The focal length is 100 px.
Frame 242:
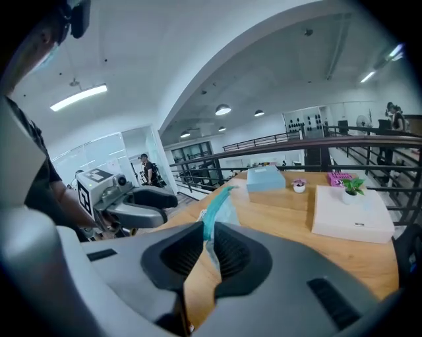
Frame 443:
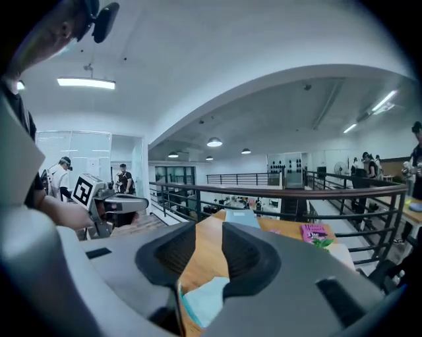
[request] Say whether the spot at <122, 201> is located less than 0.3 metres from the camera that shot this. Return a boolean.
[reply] true
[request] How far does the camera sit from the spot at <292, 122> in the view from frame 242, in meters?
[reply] Around 4.85 metres.
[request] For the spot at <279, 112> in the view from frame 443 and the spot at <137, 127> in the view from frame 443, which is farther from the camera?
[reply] I think the spot at <279, 112> in the view from frame 443.
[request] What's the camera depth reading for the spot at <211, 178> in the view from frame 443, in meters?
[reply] Approximately 7.71 metres.
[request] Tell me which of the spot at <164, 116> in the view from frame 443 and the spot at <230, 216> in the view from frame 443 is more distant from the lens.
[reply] Looks like the spot at <164, 116> in the view from frame 443.
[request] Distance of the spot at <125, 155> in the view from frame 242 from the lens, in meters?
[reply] Maybe 2.11 metres.
